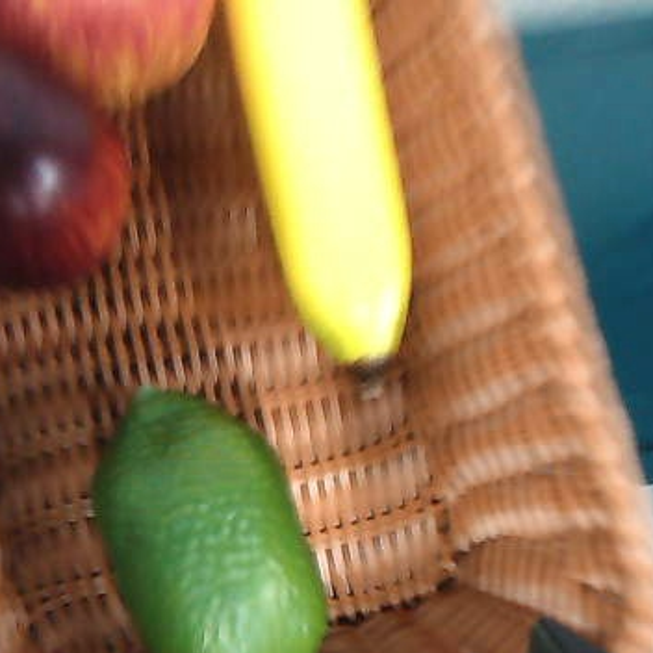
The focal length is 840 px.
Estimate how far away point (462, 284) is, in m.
0.242
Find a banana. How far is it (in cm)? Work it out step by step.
Position in the image: (321, 175)
Edge pixels: (263, 190), (398, 164)
Span in pixels = √((398 - 263)² + (190 - 164)²) = 137 px
Physical span ≈ 4.0 cm
Depth = focal length · physical span / span in pixels = 840 · 4.0 / 137 = 24.5 cm
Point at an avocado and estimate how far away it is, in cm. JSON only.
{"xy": [208, 548], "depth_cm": 20.3}
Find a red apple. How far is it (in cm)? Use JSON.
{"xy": [102, 36], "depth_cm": 21.6}
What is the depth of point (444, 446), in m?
0.258
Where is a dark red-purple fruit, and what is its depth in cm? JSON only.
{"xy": [4, 164], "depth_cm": 20.4}
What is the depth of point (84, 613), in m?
0.247
